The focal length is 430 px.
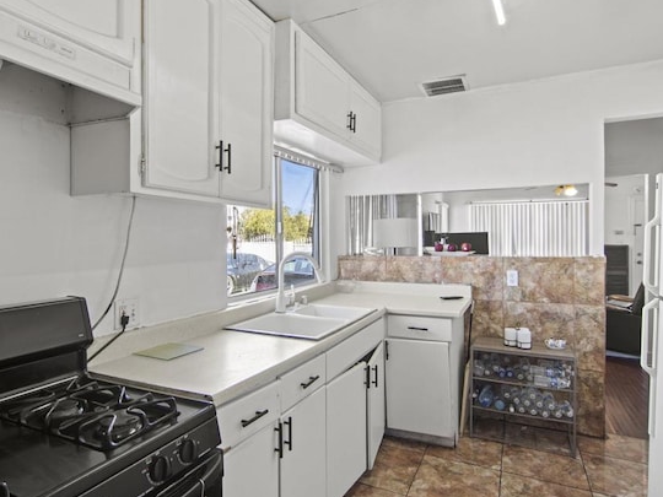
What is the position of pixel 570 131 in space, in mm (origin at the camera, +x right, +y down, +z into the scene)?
(1603, -783, 2877)

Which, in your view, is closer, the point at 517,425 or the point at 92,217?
the point at 92,217

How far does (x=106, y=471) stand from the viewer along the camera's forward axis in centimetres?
88

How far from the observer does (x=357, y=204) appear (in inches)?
138

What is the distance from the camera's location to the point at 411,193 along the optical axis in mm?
3308

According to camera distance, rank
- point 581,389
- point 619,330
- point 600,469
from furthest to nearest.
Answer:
point 619,330 → point 581,389 → point 600,469

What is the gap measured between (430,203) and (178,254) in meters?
1.99

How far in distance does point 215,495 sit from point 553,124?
116 inches

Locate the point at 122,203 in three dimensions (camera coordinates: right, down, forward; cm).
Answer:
(-81, -18, 167)

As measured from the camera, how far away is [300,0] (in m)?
1.97

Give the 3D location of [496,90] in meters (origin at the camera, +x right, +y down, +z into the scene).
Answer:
(1.17, -1.13, 3.05)

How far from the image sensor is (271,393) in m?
1.49

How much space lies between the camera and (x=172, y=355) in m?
1.61

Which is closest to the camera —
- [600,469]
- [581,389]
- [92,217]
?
[92,217]

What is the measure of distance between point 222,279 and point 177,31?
1.14 meters

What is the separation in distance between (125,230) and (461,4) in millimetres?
1797

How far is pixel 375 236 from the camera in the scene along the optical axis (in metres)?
3.45

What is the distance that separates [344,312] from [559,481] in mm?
1456

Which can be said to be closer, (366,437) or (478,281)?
(366,437)

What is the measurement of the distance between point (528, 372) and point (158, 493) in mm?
2506

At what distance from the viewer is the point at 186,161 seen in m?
1.55

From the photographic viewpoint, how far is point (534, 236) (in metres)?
2.95
